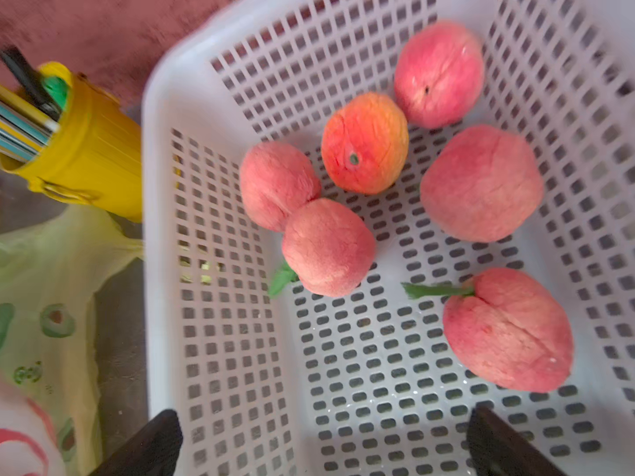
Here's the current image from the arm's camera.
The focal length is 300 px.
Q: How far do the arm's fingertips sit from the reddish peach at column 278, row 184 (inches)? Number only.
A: 6.5
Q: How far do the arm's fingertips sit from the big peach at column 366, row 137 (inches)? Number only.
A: 6.5
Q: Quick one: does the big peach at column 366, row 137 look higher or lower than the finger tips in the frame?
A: higher
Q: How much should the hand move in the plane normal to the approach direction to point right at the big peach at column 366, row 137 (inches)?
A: 1.2 to the right and 2.7 up
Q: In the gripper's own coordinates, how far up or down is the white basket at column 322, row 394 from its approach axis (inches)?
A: 4.0 down
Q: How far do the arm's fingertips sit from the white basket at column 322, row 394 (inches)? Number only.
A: 5.6
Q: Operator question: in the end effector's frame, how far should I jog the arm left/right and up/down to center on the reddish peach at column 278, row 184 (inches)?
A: 1.3 to the left and 1.4 up
